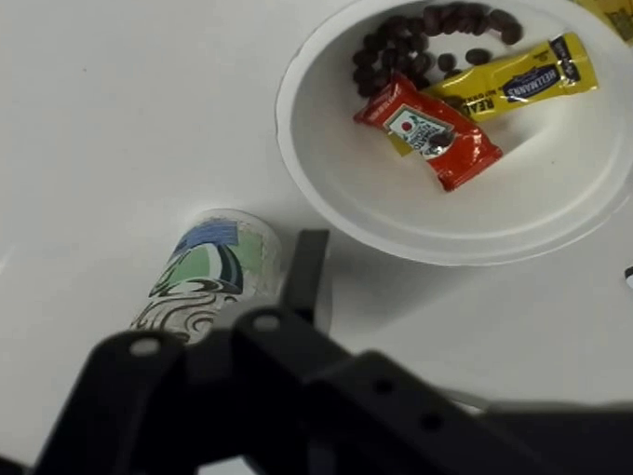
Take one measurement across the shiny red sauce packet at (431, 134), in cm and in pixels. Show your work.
True size ≈ 6.4 cm
Opposite edges: (379, 94), (481, 173)
Size in pixels = sqrt((481 - 379)^2 + (173 - 94)^2) = 129 px
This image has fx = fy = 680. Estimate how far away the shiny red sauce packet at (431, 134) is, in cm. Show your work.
Distance from the camera = focal length * true size / size in pixels = 680 * 6.4 / 129 = 33.7 cm
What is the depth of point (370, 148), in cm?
33.9
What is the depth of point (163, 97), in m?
0.352
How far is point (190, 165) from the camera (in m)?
0.386
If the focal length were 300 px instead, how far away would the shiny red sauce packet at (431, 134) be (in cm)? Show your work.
Distance from the camera = focal length * true size / size in pixels = 300 * 6.4 / 129 = 14.9 cm
